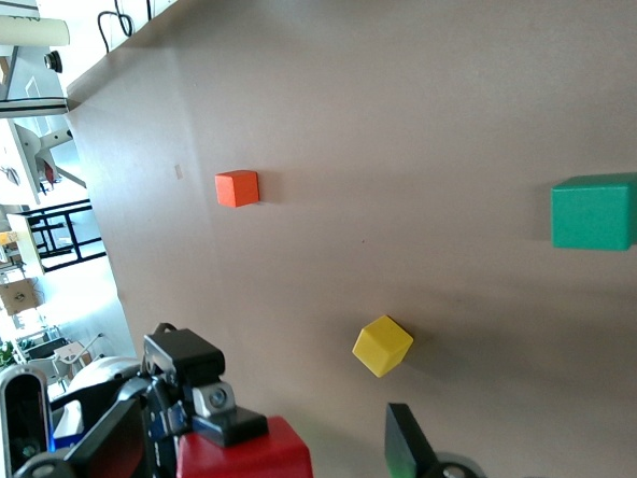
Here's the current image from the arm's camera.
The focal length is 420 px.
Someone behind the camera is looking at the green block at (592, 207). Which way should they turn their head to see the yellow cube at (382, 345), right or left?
left

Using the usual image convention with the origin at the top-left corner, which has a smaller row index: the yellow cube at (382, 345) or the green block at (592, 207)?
the green block

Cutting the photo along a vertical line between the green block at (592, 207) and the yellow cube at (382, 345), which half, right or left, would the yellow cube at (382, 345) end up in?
left

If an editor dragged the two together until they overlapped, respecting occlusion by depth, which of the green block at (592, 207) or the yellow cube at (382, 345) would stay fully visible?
the green block

